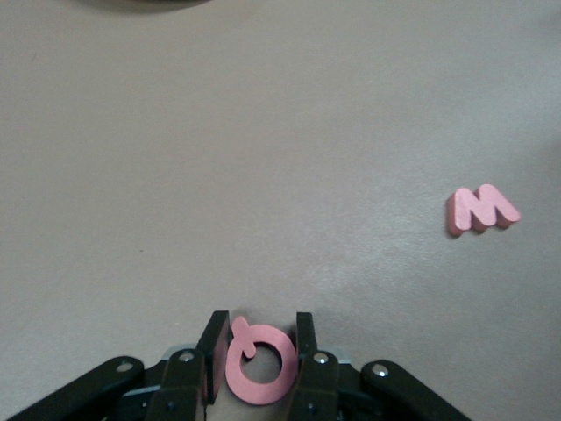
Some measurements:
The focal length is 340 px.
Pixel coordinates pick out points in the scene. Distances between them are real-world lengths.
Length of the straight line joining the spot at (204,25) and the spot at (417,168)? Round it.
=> Approximately 18 centimeters.
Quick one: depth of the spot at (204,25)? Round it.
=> Roughly 24 centimeters.
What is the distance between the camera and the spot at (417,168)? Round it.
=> The camera is 20 centimeters from the spot at (417,168).
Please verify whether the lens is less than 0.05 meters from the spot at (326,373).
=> No.
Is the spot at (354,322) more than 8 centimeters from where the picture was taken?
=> Yes.
